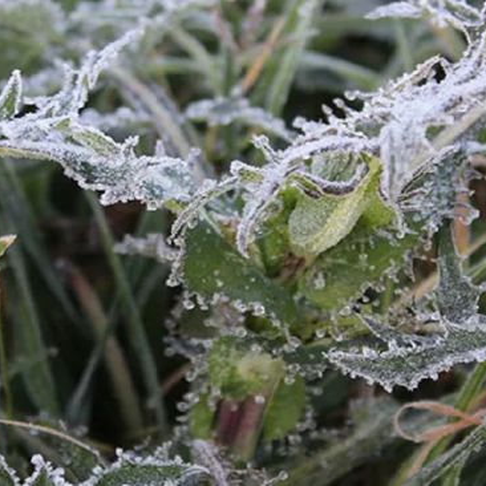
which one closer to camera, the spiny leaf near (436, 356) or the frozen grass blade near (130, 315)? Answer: the spiny leaf
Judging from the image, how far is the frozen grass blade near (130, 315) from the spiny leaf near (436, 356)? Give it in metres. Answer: about 0.107 metres
